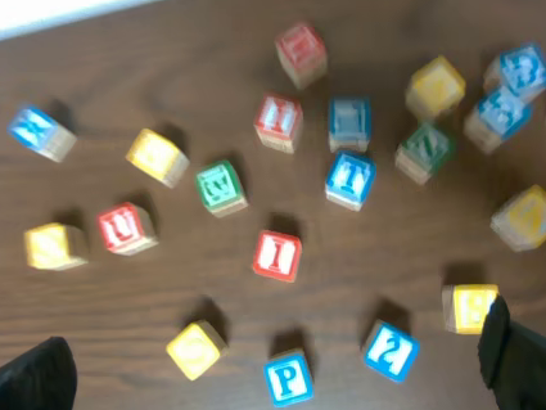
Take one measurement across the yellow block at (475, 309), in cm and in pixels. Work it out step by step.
True span ≈ 3.3 cm
Opposite edges: (475, 285), (475, 333)
Apparent span = 333 − 285 = 48 px
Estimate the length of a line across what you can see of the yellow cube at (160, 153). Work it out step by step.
True span ≈ 3.1 cm
Opposite edges: (148, 173), (169, 140)
Apparent span = √((169 − 148)² + (173 − 140)²) = 39 px
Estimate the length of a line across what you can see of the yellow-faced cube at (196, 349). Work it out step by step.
True span ≈ 3.2 cm
Opposite edges: (181, 333), (211, 365)
Apparent span = √((211 − 181)² + (365 − 333)²) = 44 px
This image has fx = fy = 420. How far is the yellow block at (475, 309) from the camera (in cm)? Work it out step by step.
Distance from the camera = focal length × true span ÷ apparent span = 420 × 3.3 ÷ 48 = 28.9 cm
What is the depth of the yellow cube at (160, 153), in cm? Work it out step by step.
Distance from the camera = focal length × true span ÷ apparent span = 420 × 3.1 ÷ 39 = 33.4 cm
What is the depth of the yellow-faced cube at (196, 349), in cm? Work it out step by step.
Distance from the camera = focal length × true span ÷ apparent span = 420 × 3.2 ÷ 44 = 30.5 cm
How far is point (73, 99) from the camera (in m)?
0.388
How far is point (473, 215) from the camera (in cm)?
32.8
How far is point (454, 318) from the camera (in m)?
0.292
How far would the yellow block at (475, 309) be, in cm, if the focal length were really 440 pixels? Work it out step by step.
Distance from the camera = focal length × true span ÷ apparent span = 440 × 3.3 ÷ 48 = 30.2 cm
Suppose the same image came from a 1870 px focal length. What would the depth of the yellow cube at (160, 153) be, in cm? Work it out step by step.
Distance from the camera = focal length × true span ÷ apparent span = 1870 × 3.1 ÷ 39 = 148.6 cm
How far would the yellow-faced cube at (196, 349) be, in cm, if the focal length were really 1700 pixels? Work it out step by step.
Distance from the camera = focal length × true span ÷ apparent span = 1700 × 3.2 ÷ 44 = 123.6 cm
